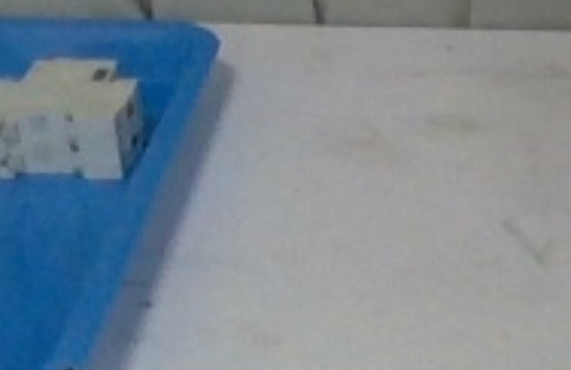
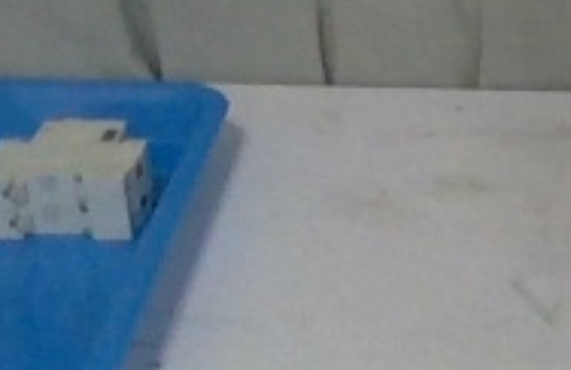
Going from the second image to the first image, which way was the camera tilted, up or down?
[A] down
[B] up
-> A
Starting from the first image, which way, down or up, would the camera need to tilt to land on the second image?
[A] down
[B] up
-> B
